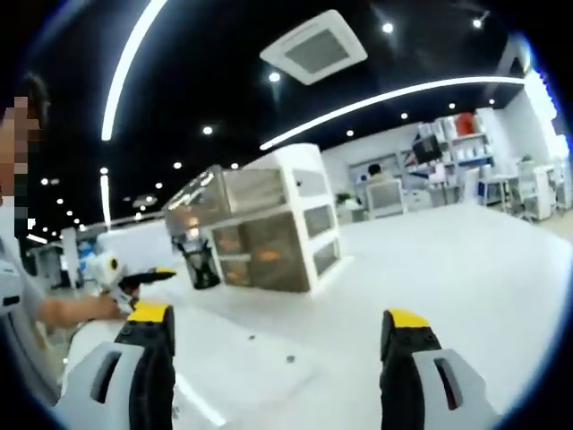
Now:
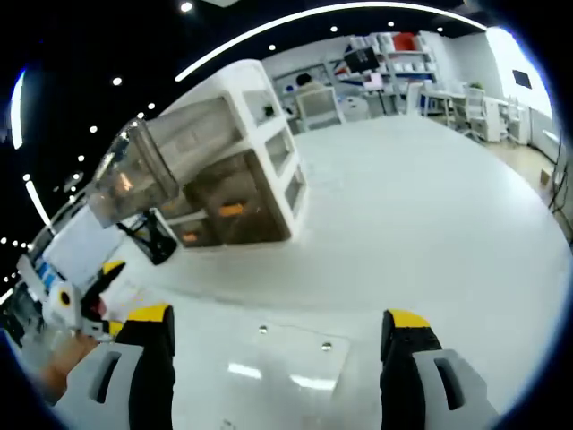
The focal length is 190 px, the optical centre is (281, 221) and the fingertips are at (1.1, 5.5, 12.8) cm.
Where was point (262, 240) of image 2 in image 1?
[288, 290]
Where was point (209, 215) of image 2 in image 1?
[251, 259]
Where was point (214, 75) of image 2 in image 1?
[275, 152]
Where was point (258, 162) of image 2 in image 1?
[294, 223]
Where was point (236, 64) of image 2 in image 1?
[293, 146]
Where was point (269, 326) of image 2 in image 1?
[257, 336]
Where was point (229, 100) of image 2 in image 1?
[281, 173]
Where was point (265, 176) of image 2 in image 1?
[297, 236]
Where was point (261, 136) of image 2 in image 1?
[302, 205]
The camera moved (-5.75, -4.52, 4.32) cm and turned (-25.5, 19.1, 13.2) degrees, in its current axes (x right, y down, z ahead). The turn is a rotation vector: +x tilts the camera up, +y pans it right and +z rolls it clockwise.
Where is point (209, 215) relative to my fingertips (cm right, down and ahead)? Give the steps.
Same point in image 1: (251, 259)
Lens distortion: too large to triangulate
Depth ≈ 26.2 cm
Right of the camera ≈ -10.4 cm
Down from the camera ≈ -0.9 cm
From the fingertips = (right, down, depth) - fingertips = (-10.4, -0.9, 26.2) - (1.1, 5.5, 12.8) = (-11.5, -6.4, 13.4) cm
Would closing now pinch that exact spot? no
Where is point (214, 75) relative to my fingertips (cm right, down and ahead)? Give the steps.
Same point in image 1: (275, 152)
Lens distortion: too large to triangulate
Depth ≈ 14.1 cm
Right of the camera ≈ -6.8 cm
Down from the camera ≈ -14.7 cm
From the fingertips = (right, down, depth) - fingertips = (-6.8, -14.7, 14.1) - (1.1, 5.5, 12.8) = (-7.9, -20.2, 1.3) cm
Would closing now pinch that exact spot? no
